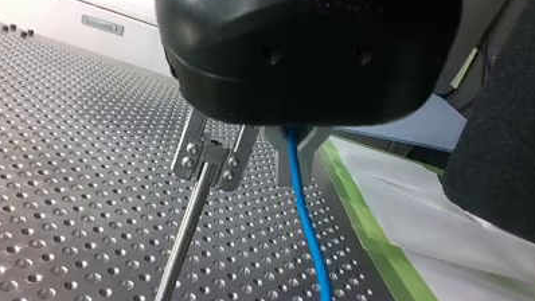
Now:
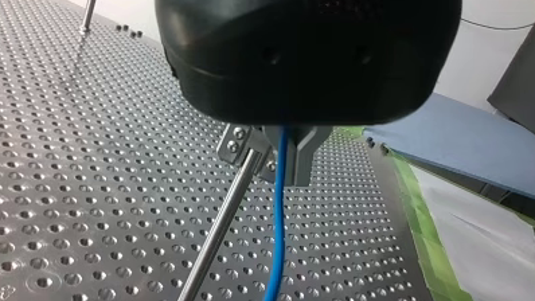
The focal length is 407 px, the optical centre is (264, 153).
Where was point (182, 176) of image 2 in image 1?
[116, 187]
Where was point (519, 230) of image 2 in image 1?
[426, 179]
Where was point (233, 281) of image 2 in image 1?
[193, 284]
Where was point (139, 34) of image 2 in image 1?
[30, 33]
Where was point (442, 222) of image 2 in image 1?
[364, 185]
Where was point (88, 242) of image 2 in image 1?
[36, 277]
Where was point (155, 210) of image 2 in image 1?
[98, 228]
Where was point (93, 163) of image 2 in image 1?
[18, 189]
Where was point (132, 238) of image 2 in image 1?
[82, 263]
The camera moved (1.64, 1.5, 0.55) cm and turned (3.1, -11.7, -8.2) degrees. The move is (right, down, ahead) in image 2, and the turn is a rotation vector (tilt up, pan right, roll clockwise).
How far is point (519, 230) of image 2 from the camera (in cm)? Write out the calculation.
In image 1: (426, 179)
Lens distortion: small
With the camera's turn undone = (426, 179) rotated by (-3.1, 11.7, 8.2) degrees = (526, 237)
Disparity in x = 526 - 519 = 7 px, too small to triangulate
Estimated depth ≈ 70.8 cm
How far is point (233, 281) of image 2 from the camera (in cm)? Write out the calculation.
In image 1: (193, 284)
Lens distortion: small
With the camera's turn undone = (193, 284) rotated by (-3.1, 11.7, 8.2) degrees = (257, 300)
Disparity in x = 257 - 233 = 24 px
Pixels from centre = 257 - 264 = -7 px
Depth = (focal length × move right - pixels from centre × move ahead) / disparity = (407 × 1.64 - (-7) × 0.55) / 24 = (667.48 - (-3.85)) / 24 = 671.33 / 24 = 28.0 cm
